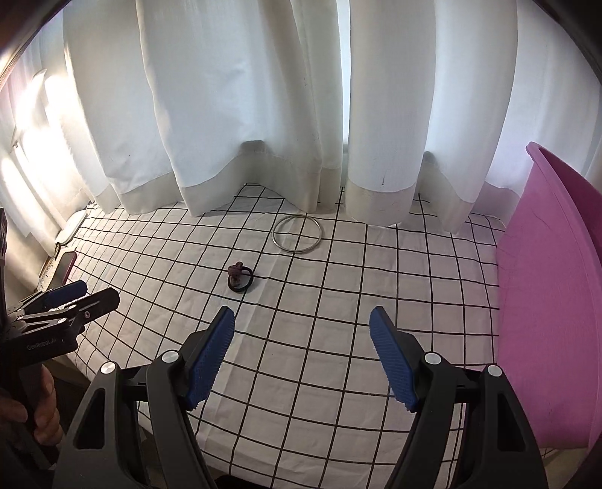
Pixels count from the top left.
0.2 m: is pixel (x=255, y=116) farther than that from the camera? (yes/no) -> yes
If I'm looking through this camera, how far away is pixel (x=260, y=106)? -> 0.303 m
What depth does the camera see pixel (x=293, y=72) at? -> 0.201 m
Tell me the distance from the viewpoint to pixel (x=326, y=294). -> 0.267 m
